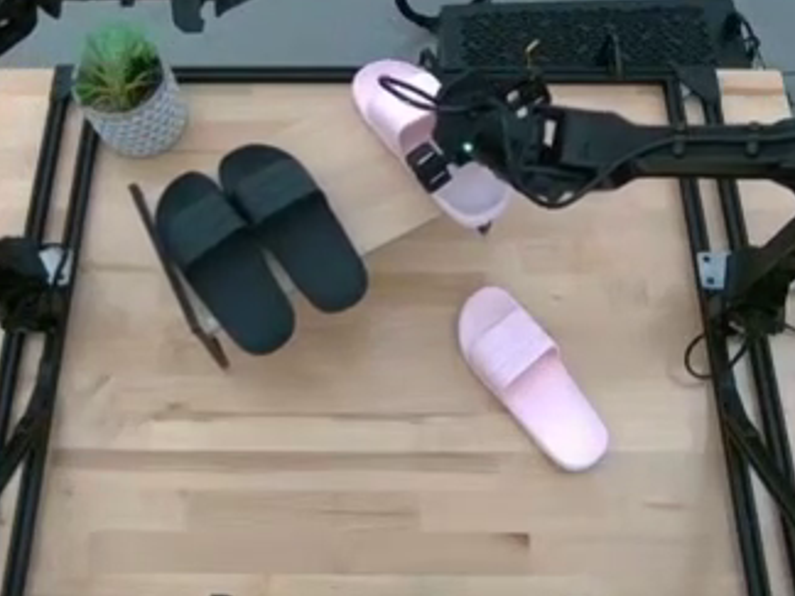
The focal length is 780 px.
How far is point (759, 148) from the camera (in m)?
0.68
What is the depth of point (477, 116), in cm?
74.8
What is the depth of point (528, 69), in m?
0.88
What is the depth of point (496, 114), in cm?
73.3
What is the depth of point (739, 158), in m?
0.68
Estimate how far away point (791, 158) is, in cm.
65.7
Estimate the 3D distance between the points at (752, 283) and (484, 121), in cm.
39.3
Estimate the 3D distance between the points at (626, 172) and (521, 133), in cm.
10.5
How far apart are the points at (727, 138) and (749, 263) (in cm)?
27.5
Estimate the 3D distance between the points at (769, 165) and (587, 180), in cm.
15.3
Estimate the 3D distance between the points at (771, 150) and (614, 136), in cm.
13.3
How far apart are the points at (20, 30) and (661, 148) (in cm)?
55.3
